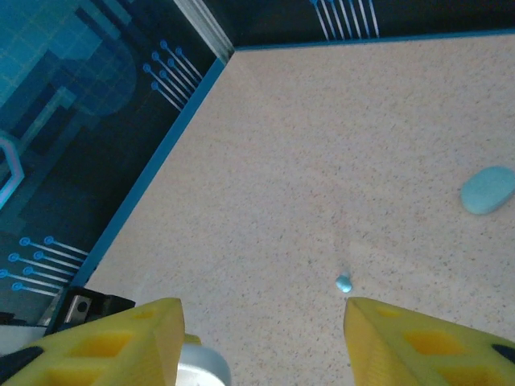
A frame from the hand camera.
For horizontal centring in the image, the teal pebble-shaped case at (488,190) has to move to the left.
In image terms, the vertical direction the tiny teal earbud must move to reach the teal pebble-shaped case at (488,190) is up.
The gripper backs away from the tiny teal earbud by moving to the left.
